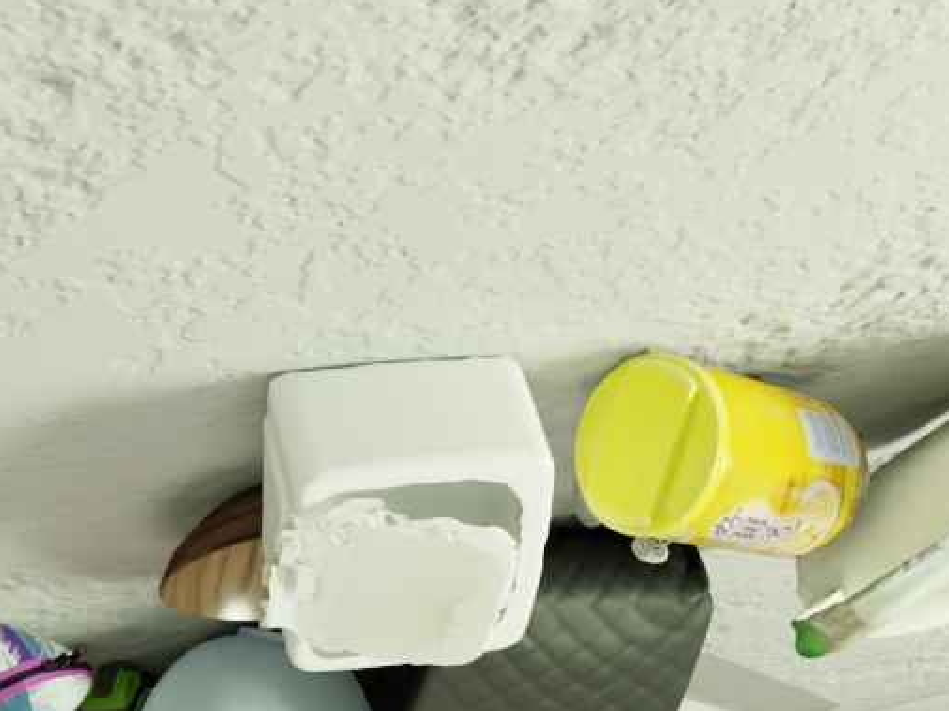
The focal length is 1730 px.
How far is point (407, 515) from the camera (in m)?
0.55
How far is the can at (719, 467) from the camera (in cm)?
65.7
